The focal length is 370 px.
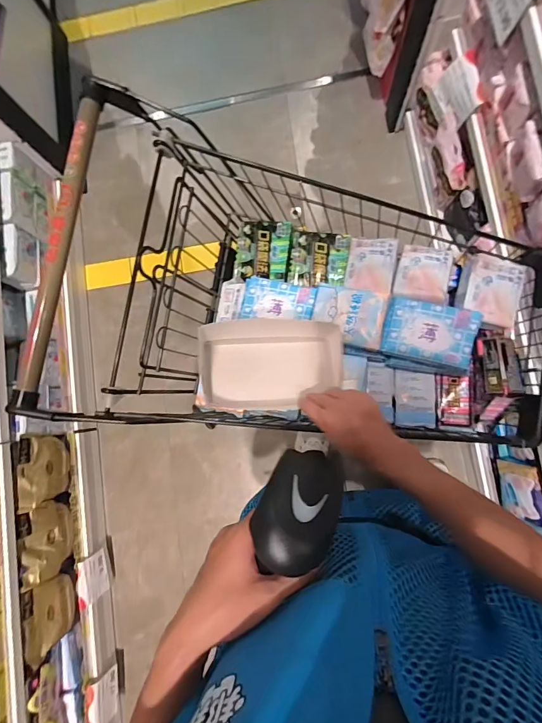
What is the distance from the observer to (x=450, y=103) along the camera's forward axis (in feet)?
3.353

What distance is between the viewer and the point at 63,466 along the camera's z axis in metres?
1.208

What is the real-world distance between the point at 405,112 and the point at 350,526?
56.97 inches

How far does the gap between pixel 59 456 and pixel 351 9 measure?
2108 mm

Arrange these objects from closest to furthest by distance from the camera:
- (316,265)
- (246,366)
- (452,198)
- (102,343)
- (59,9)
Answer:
(246,366), (316,265), (452,198), (102,343), (59,9)

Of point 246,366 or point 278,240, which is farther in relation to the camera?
point 278,240

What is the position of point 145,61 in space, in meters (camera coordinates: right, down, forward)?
(-0.544, -1.299, 1.608)

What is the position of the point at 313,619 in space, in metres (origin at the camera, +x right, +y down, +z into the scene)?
(0.030, 0.182, 0.260)

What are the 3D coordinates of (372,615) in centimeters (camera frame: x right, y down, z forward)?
(7.6, 19.1, 27.6)

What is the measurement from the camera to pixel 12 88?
1353mm

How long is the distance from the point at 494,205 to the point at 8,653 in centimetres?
172.3

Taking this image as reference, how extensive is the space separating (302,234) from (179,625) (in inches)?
24.25

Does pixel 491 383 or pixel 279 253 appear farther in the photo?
pixel 279 253

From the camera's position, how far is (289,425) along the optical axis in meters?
0.565

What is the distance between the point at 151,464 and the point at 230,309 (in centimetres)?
97.2

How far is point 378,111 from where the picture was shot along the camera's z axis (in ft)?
4.974

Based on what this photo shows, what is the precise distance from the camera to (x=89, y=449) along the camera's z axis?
1.366 m

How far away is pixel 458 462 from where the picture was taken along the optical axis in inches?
50.67

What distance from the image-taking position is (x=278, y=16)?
1.412 metres

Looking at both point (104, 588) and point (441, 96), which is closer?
point (441, 96)

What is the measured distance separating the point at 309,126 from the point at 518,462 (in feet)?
4.621

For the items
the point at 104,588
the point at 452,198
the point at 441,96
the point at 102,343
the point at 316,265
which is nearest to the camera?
the point at 316,265

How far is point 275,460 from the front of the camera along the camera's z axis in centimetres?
138.2
